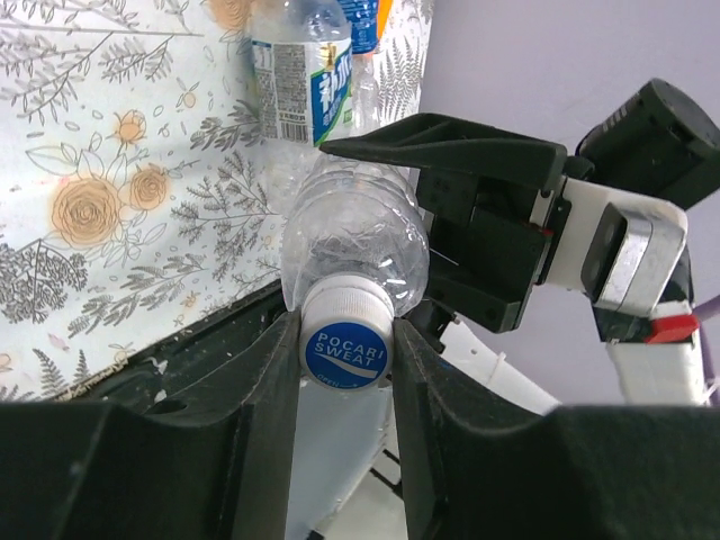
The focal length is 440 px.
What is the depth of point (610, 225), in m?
0.195
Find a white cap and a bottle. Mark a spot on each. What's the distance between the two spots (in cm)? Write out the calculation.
White cap: at (349, 312), depth: about 12.9 cm
Bottle: at (353, 255), depth: about 16.3 cm
Offset in the image plane: about 1.8 cm
Depth offset = 16.3 - 12.9 = 3.4 cm
Distance = sqrt(offset in the image plane^2 + depth offset^2) = sqrt(1.8^2 + 3.4^2) = 3.8 cm
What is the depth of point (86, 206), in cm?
24.8
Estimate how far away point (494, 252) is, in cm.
25.2
